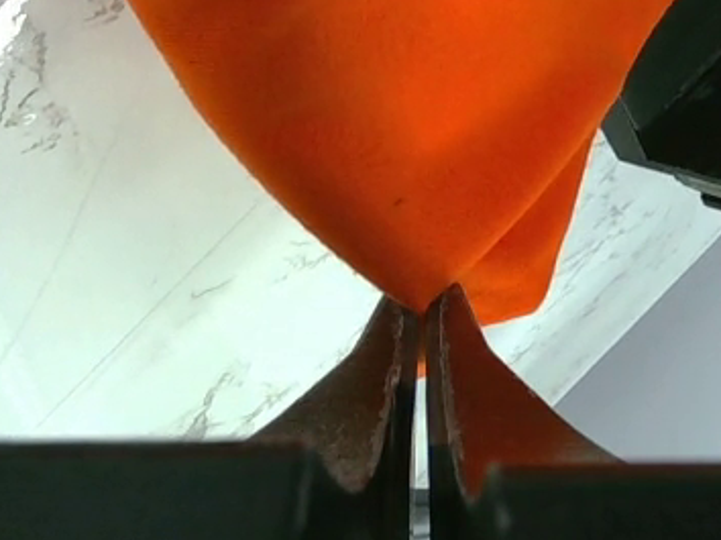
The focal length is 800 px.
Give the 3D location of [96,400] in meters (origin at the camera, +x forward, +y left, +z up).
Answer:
(0.243, 0.076, -0.037)

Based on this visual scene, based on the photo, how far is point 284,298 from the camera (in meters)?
0.269

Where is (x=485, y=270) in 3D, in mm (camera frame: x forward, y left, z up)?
(164, -26, 0)

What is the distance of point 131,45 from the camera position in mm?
161

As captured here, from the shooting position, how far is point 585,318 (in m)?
0.551

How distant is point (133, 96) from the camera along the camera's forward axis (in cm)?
17.1

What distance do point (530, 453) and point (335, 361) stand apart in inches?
10.08

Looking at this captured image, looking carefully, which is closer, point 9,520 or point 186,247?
point 9,520

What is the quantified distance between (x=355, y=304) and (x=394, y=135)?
17.8 centimetres

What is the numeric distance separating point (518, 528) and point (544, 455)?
0.045 m

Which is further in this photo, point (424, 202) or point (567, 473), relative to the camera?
point (424, 202)

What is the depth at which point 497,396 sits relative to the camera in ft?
0.308

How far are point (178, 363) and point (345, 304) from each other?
0.069 meters

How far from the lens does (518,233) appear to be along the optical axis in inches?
6.51

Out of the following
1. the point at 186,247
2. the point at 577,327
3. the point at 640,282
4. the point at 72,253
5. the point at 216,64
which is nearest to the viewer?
the point at 216,64

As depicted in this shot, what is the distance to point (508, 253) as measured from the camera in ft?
0.547

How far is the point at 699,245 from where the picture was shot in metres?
0.633

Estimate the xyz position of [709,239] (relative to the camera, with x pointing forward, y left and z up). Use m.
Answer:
(0.645, -0.292, 0.025)

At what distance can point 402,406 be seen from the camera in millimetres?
93

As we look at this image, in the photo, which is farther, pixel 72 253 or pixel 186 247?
pixel 186 247

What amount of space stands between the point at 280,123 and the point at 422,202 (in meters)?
0.030

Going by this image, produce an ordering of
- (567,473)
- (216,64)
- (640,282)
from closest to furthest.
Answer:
1. (567,473)
2. (216,64)
3. (640,282)

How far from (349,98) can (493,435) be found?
0.209 ft
